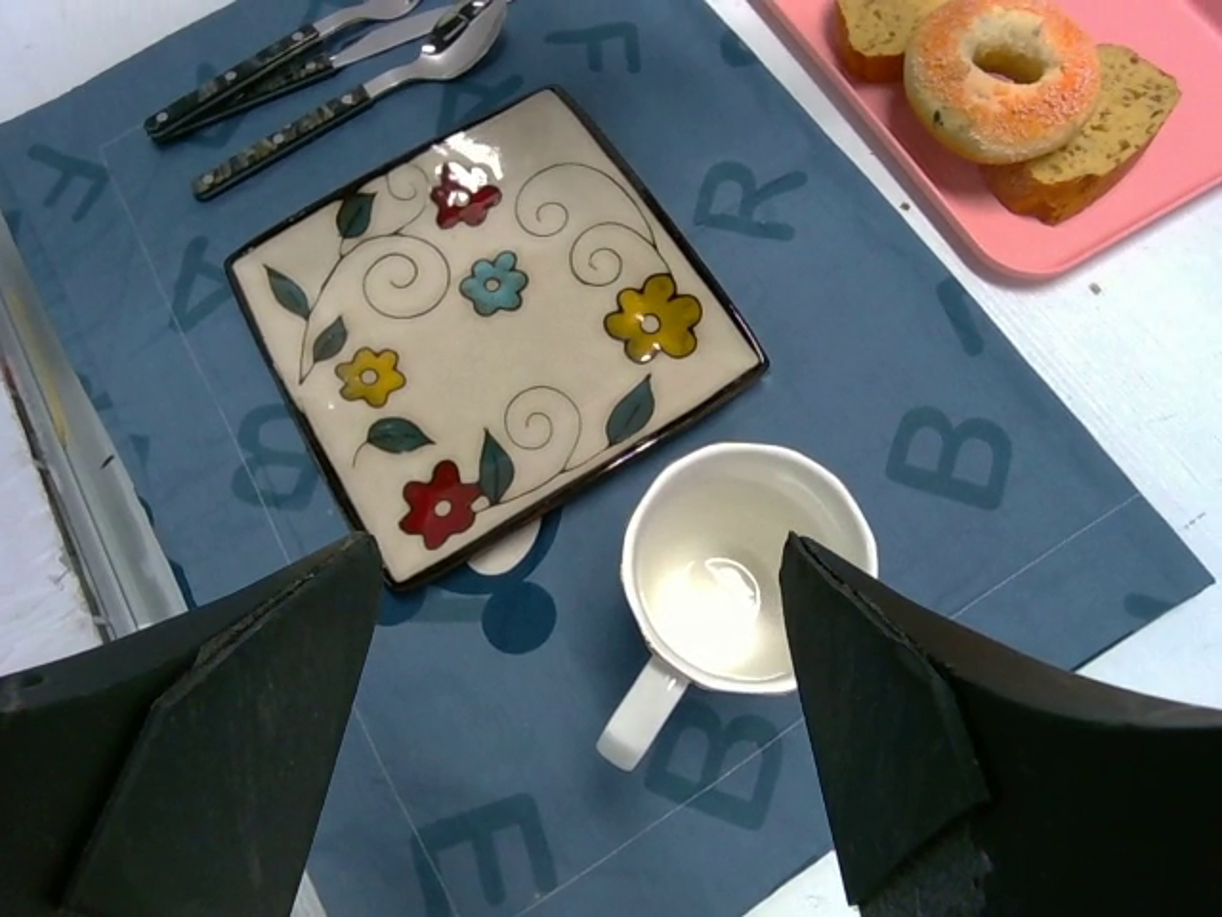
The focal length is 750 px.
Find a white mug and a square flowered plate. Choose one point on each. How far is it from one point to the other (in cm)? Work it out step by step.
White mug: at (711, 526), depth: about 30.8 cm
Square flowered plate: at (485, 323), depth: about 38.6 cm
Difference in the image plane: about 14.5 cm
Depth difference = 38.6 - 30.8 = 7.8 cm
Distance = sqrt(difference in the image plane^2 + depth difference^2) = sqrt(14.5^2 + 7.8^2) = 16.5 cm
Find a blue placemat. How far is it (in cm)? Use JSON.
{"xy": [472, 803], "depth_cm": 32.7}
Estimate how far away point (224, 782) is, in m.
0.087
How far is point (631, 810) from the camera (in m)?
0.324
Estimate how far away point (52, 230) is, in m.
0.425
